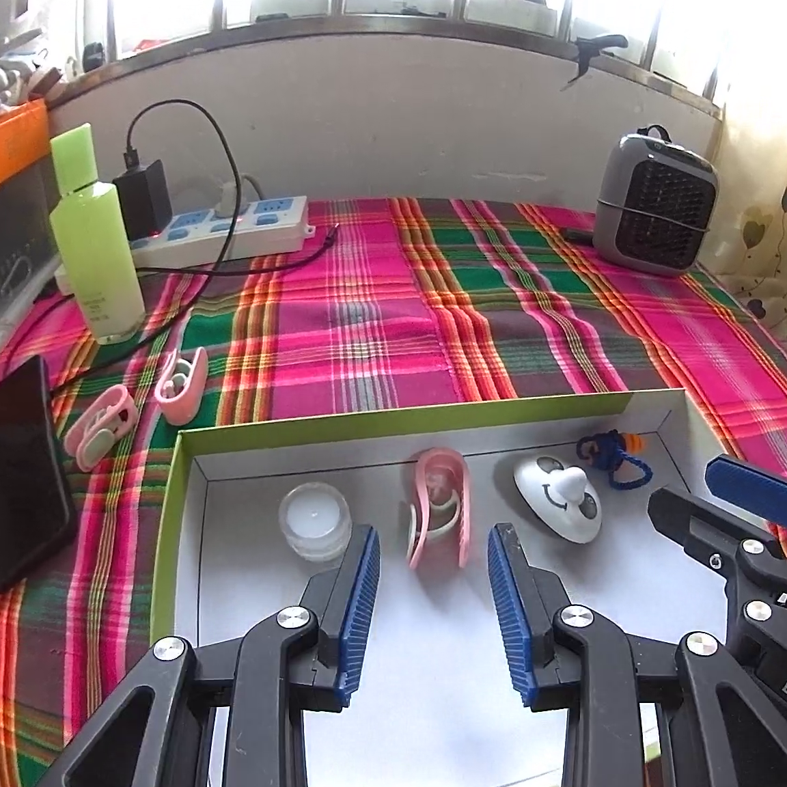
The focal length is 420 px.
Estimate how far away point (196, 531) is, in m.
0.15
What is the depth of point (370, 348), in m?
0.24
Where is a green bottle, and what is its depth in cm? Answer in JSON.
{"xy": [102, 259], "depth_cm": 18.9}
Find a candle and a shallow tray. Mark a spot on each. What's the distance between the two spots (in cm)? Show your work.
Candle: pixel (315, 520), depth ≈ 14.7 cm
Shallow tray: pixel (177, 512), depth ≈ 13.5 cm
Offset across the image ≈ 5.3 cm
Depth offset = 14.7 − 13.5 = 1.2 cm
Straight-line distance = √(offset across the image² + depth offset²) = √(5.3² + 1.2²) = 5.4 cm
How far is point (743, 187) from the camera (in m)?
0.43
